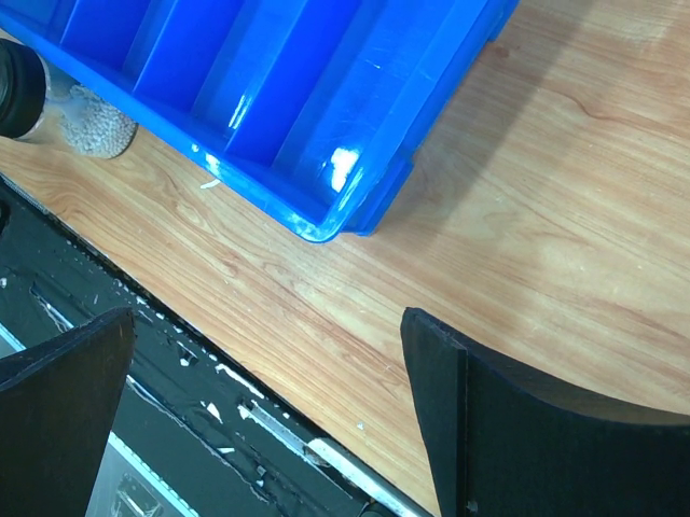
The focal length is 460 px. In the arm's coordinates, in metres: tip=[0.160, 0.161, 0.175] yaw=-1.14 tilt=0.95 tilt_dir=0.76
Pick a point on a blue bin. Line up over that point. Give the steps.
Blue bin: pixel (293, 91)
Spot straight below the gripper: (381, 290)
Error right in the picture ≈ -0.053 m
Error up in the picture ≈ 0.130 m
Picture right, in the arm's axes = (cos(yaw), sin(yaw)) = (cos(-1.14), sin(-1.14)) = (0.418, -0.909)
Picture up, in the arm's axes = (-sin(yaw), cos(yaw)) = (0.909, 0.418)
Move = error right × picture right + error up × picture up = -0.053 × (0.418, -0.909) + 0.130 × (0.909, 0.418) = (0.096, 0.103) m
New position = tip + move = (0.160, 0.161) + (0.096, 0.103) = (0.256, 0.264) m
Length of the move = √(0.096² + 0.103²) = 0.141 m
Lined up before the move (within 0.02 m)? 0.141 ≥ 0.02, so no
